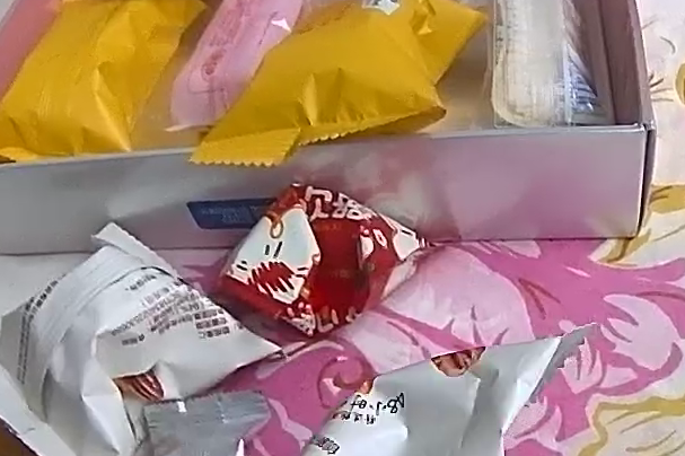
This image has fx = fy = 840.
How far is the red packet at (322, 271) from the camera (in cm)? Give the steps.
Physical size ≈ 4.1 cm
Endpoints: (257, 221), (369, 307)
Size in pixels = √((369 - 257)² + (307 - 221)²) = 141 px
Depth = focal length × physical size / size in pixels = 840 × 4.1 / 141 = 24.4 cm
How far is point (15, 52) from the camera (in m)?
0.32
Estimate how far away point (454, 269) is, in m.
0.26
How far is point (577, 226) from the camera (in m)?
0.25
